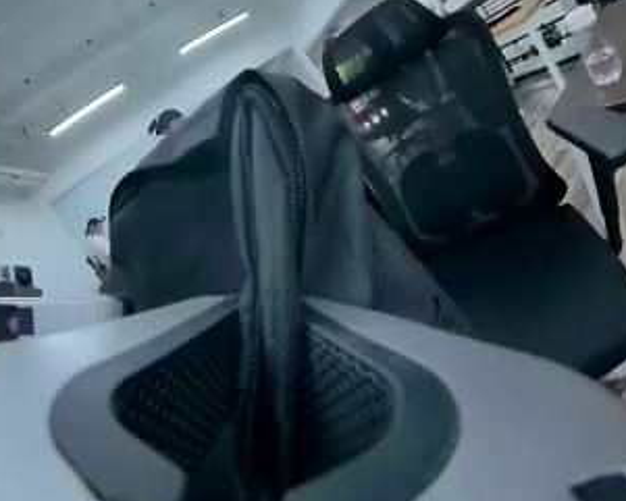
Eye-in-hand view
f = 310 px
Compared with pixel (377, 111), is the strap seen at (254, 393) closer to the camera? Answer: yes
From where this photo was taken, how far away is pixel (392, 34)? No need to be exact. Use a full sentence. Answer: The photo places pixel (392, 34) at a depth of 2 feet.
what's the real distance the strap seen at (254, 393) to pixel (392, 34)
No need to be exact. Use a full sentence. Answer: The actual distance between the strap seen at (254, 393) and pixel (392, 34) is close to 3 feet.
Distance of pixel (231, 57) from the lens? No need to be exact. Use a full sentence. Answer: From the lens, pixel (231, 57) is about 14 feet away.
